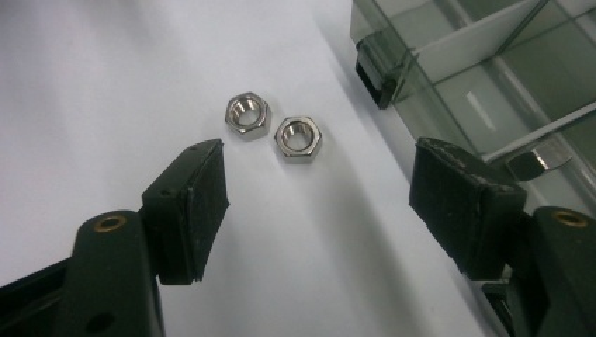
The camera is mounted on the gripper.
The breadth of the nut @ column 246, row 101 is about 0.9 inches.
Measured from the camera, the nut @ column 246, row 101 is 6.1 inches away.
